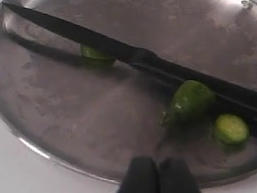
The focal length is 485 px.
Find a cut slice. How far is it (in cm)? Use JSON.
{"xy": [231, 130], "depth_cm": 32.7}
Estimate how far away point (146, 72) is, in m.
0.362
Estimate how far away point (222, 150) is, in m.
0.317
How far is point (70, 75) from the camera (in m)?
0.355
